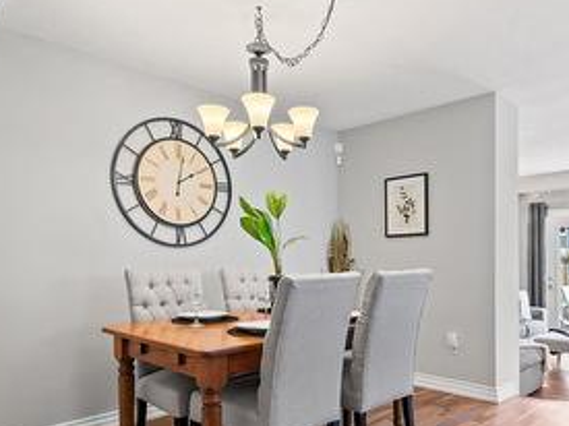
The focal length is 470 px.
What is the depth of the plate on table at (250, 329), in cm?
220.7
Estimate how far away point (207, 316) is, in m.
2.602
